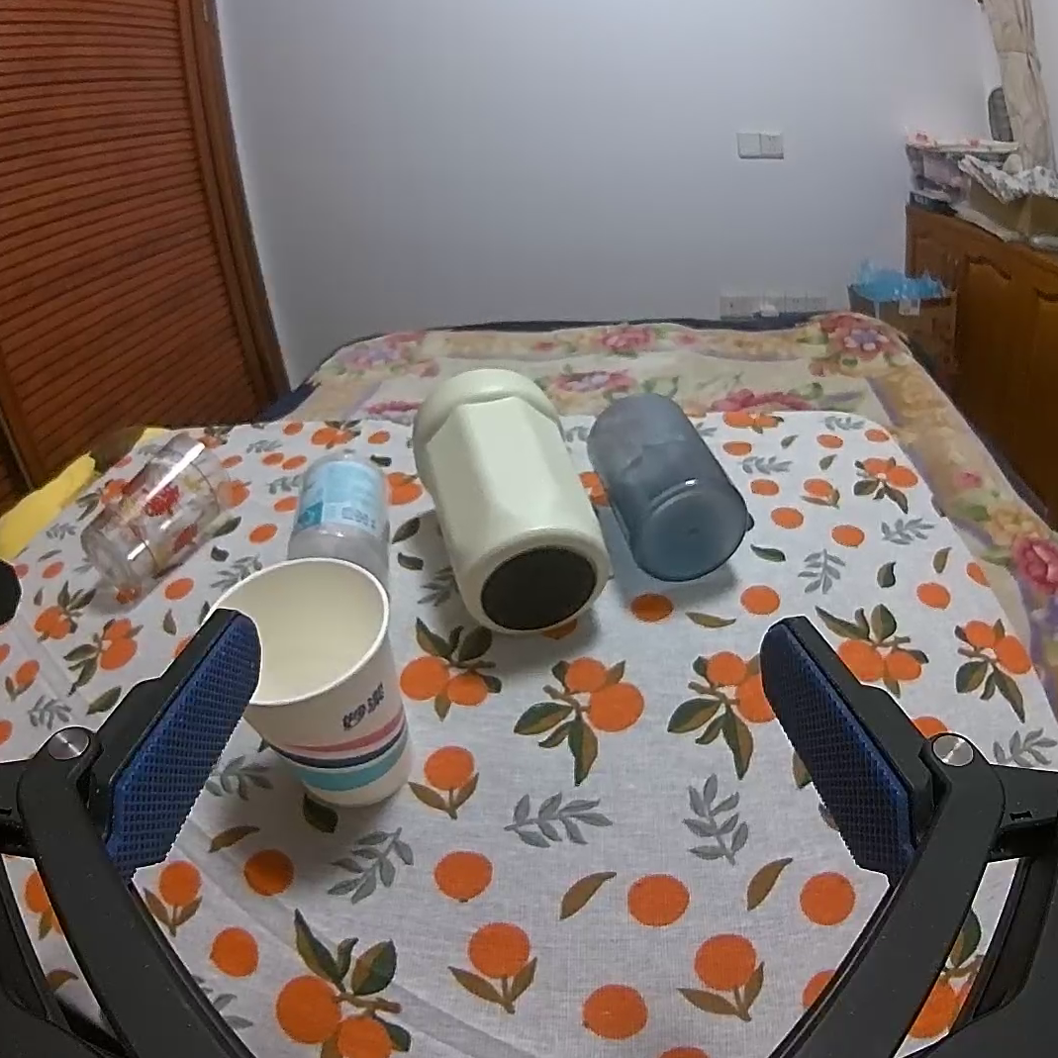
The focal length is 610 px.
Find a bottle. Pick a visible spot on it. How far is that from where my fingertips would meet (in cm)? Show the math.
Where the fingertips would meet: at (515, 609), depth ≈ 12.9 cm
Bottle: at (341, 516), depth ≈ 30.1 cm
Ahead = object depth - fingertip depth = 30.1 - 12.9 = 17.2 cm
Right of the fingertips ≈ -8.7 cm
Down from the fingertips ≈ 0.1 cm
Distance = √(ahead² + right² + down²) = √(17.2² + (-8.7)² + 0.1²) = 19.3 cm
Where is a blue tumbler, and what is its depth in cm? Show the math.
Position in the image: (683, 520)
Edges: (615, 518), (712, 454)
Size in the image = √((712 - 615)² + (518 - 454)²) = 116 px
Real size ≈ 5.9 cm
Distance = focal length · real size / size in the image = 610 · 5.9 / 116 = 31.0 cm
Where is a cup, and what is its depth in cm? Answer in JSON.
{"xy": [326, 703], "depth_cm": 16.8}
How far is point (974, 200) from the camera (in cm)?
133.7
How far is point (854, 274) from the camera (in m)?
1.98
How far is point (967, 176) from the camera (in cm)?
135.3
